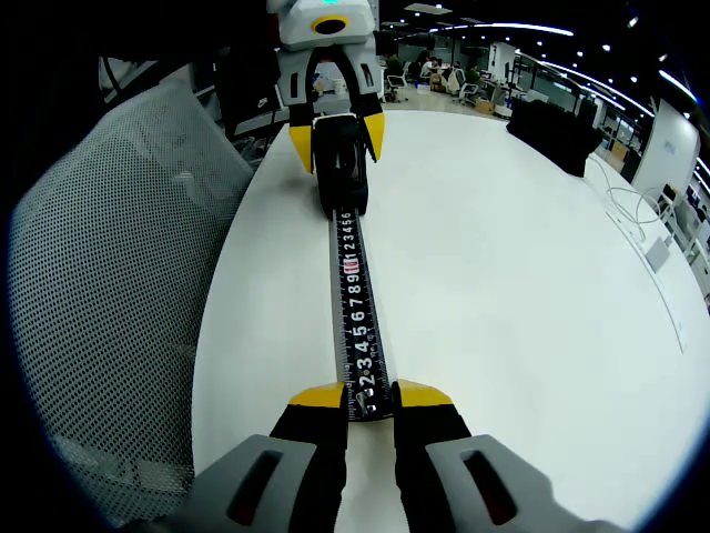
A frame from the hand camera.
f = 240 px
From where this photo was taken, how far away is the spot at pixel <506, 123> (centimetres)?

49.6 centimetres.

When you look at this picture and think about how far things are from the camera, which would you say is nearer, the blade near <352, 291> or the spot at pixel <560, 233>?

The blade near <352, 291>.

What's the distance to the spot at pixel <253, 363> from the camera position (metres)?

0.135 metres.

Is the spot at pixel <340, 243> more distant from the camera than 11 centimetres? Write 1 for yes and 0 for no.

1

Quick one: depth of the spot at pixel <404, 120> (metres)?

0.428 metres.

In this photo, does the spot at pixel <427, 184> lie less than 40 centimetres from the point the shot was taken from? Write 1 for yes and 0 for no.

1

